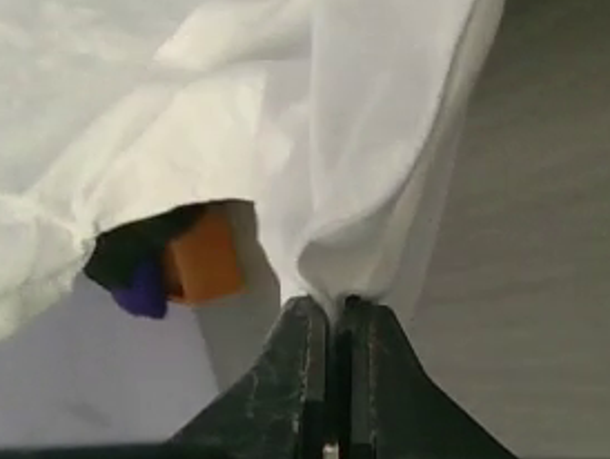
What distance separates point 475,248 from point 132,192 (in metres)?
0.185

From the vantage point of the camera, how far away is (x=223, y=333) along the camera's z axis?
854 millimetres

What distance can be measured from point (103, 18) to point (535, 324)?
0.306 m

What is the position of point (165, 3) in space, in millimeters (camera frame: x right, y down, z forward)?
(-78, -129, 499)

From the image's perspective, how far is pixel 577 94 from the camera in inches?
12.86

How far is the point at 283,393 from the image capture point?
0.098 m

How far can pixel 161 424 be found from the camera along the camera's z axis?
96.9 centimetres

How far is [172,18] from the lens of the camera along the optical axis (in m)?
0.495

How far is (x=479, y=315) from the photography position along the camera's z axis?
0.431 meters

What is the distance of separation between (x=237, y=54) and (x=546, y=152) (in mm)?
172

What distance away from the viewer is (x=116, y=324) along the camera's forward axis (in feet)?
3.164

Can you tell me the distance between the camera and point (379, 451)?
81 mm

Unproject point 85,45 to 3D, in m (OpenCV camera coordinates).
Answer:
(-0.128, -0.108, 0.518)

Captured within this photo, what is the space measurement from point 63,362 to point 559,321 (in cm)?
67.9

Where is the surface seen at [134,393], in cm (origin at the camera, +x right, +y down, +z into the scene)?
(-18.3, 17.7, 96.3)

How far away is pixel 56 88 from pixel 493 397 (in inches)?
11.92

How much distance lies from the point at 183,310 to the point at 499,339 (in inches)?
24.33

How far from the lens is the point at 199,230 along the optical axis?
74.4 cm
